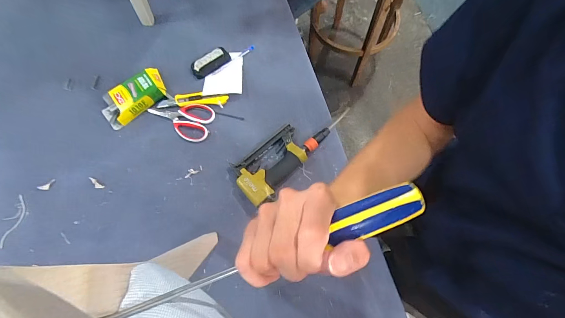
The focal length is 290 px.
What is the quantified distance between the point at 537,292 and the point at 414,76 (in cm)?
163.0

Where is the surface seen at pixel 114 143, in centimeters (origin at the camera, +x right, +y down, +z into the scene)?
(-43.3, -4.0, 75.1)

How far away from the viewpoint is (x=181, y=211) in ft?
2.281

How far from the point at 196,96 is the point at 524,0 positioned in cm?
69.2

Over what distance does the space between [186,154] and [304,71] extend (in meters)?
0.397

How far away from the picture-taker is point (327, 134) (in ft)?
2.392

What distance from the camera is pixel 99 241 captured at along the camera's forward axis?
26.29 inches

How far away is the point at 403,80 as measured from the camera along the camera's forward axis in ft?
5.461

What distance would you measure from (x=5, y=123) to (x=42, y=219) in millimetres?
313

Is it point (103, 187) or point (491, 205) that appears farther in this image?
point (103, 187)

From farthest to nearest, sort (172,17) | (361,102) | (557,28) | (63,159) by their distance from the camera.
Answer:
(361,102) → (172,17) → (63,159) → (557,28)

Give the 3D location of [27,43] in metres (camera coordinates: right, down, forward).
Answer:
(-0.745, -0.337, 0.849)

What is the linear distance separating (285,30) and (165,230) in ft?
2.098

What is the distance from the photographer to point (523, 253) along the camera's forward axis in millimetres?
237

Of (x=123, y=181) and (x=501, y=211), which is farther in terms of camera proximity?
(x=123, y=181)

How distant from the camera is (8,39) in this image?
854 millimetres

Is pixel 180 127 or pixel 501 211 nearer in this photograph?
pixel 501 211

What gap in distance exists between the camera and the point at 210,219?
688 millimetres

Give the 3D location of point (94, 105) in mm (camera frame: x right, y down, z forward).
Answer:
(-507, -145, 786)

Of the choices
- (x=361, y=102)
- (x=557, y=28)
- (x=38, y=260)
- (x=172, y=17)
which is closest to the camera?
(x=557, y=28)

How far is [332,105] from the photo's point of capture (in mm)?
1646

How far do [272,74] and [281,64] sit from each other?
0.040 meters

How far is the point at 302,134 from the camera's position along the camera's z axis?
29.64 inches
